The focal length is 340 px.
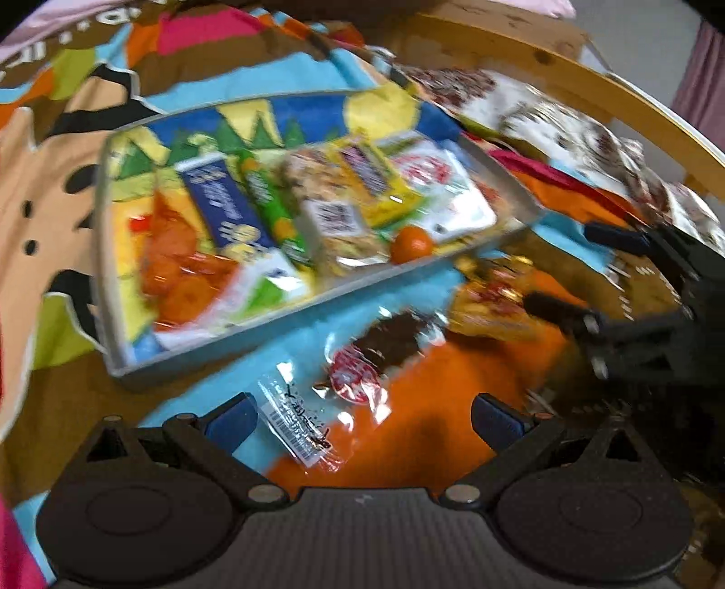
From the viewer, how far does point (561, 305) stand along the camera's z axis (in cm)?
16.5

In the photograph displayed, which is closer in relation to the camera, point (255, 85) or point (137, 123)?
point (137, 123)

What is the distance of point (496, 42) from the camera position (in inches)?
15.64

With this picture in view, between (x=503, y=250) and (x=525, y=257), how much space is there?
0.024 m

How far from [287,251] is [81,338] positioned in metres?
0.151

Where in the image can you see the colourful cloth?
(54,181)

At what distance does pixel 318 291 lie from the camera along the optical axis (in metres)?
0.211

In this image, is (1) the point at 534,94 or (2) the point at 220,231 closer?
(2) the point at 220,231

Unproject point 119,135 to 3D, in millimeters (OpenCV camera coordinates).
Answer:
(-235, -172, 223)

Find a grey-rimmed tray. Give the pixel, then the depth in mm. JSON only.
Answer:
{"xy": [271, 317], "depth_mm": 165}

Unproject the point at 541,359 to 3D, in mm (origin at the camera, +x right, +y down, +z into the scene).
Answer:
(118, 30, 201)

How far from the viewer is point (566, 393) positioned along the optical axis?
0.602ft

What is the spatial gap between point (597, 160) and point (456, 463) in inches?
16.91

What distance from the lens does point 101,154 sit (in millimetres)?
201

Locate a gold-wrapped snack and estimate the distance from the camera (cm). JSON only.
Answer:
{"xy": [490, 295], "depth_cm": 21.6}

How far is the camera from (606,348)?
0.433ft

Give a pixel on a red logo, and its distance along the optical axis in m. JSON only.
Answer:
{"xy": [357, 376], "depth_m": 0.187}

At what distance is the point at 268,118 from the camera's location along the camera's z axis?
29.8cm

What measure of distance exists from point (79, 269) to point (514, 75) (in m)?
0.633

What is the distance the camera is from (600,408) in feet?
0.577

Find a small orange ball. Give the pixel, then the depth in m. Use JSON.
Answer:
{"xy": [410, 244], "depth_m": 0.218}

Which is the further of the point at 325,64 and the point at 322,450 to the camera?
the point at 325,64
